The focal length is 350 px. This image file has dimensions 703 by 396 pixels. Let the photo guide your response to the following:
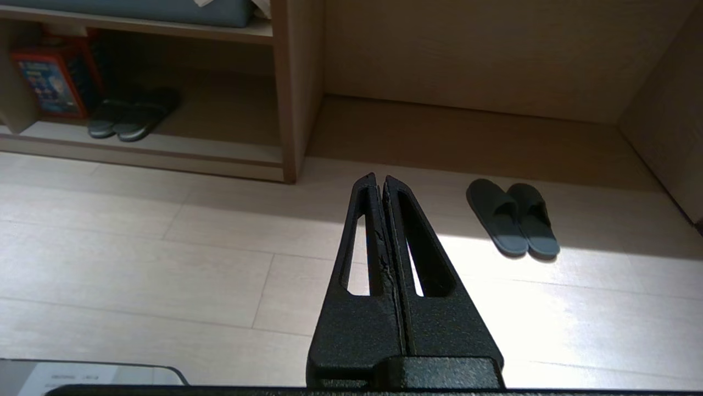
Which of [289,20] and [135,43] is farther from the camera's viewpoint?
[135,43]

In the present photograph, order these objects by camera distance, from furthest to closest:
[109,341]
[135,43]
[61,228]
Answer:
[135,43], [61,228], [109,341]

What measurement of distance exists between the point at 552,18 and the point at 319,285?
1.118 m

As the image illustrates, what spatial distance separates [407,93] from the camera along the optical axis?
1380 millimetres

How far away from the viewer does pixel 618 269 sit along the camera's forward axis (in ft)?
2.978

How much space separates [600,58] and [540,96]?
0.213 meters

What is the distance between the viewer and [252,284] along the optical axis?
0.820m

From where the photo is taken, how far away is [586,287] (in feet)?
2.842

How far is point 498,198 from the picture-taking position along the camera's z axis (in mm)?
978

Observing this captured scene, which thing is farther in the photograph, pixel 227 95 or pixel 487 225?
pixel 227 95

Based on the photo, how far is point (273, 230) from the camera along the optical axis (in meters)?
0.933

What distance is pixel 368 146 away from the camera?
3.953 feet

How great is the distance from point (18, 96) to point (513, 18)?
1.522 m

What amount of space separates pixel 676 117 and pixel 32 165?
6.485 ft

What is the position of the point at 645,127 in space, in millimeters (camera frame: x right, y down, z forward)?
(1021, -250, 1227)

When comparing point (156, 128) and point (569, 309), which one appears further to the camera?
point (156, 128)

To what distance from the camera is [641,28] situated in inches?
44.76

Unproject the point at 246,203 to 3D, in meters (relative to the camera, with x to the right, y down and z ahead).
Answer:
(-0.298, 0.012, 0.993)

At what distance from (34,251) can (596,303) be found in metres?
1.347

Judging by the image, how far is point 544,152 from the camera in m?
1.234

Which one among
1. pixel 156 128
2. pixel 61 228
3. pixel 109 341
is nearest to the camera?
pixel 109 341

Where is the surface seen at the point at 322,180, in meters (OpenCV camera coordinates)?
(-0.094, -0.057, 1.075)

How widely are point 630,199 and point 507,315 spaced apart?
64.2 centimetres
